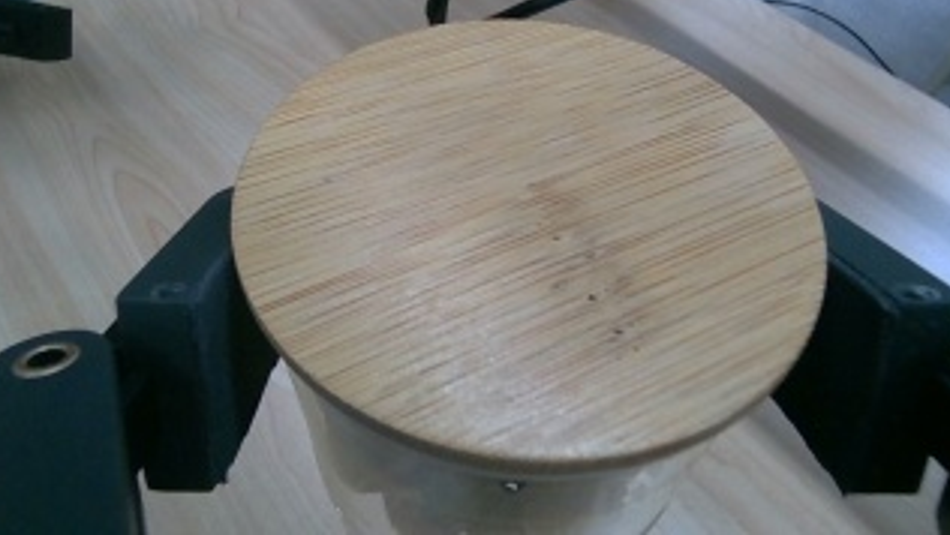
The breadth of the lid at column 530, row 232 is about 2.6 in.
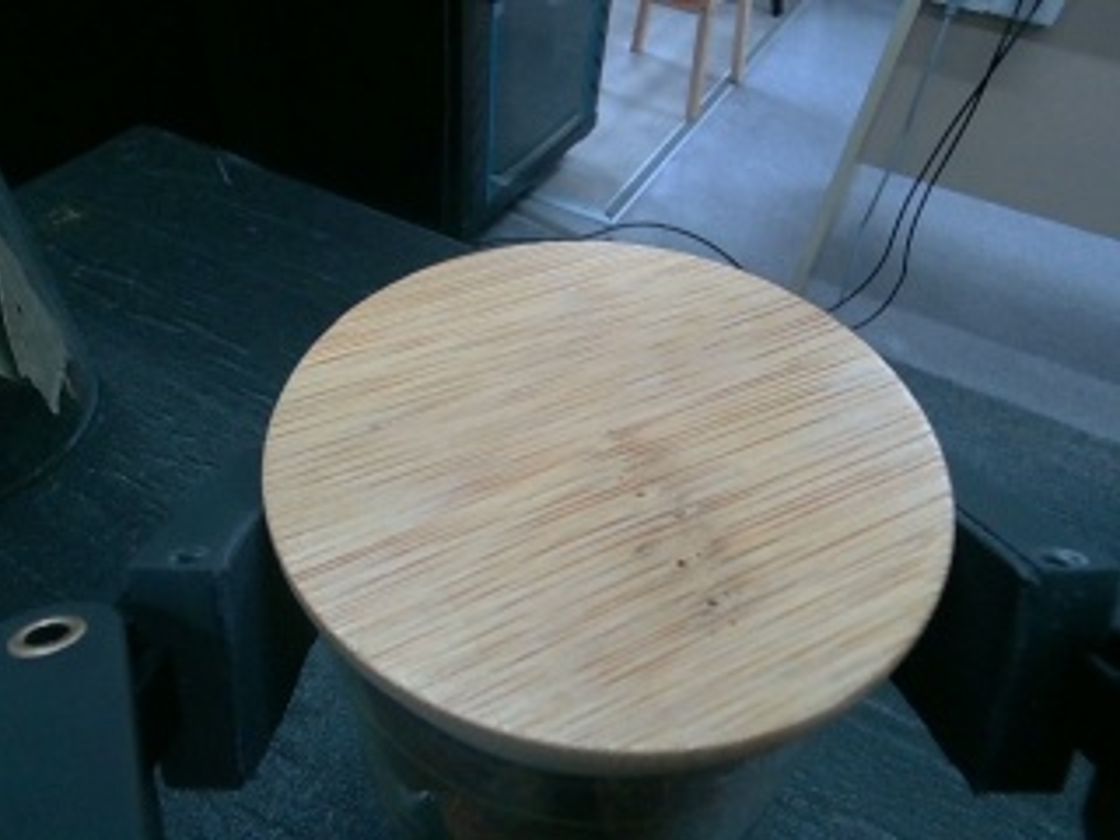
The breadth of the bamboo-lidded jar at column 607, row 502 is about 2.5 in.
